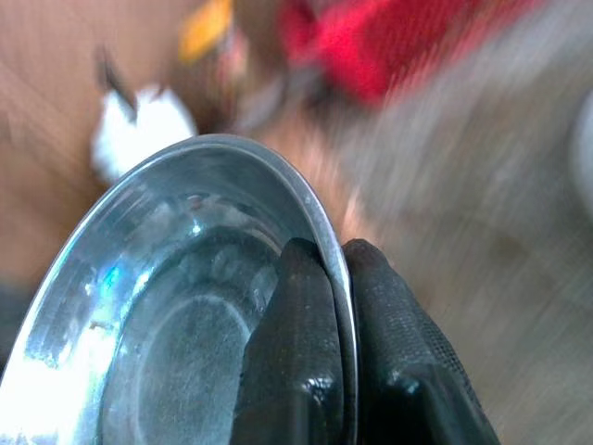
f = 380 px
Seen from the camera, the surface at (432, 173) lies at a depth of 0.24 meters.
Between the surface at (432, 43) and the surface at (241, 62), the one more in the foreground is the surface at (432, 43).
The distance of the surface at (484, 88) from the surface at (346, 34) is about 0.11 meters.
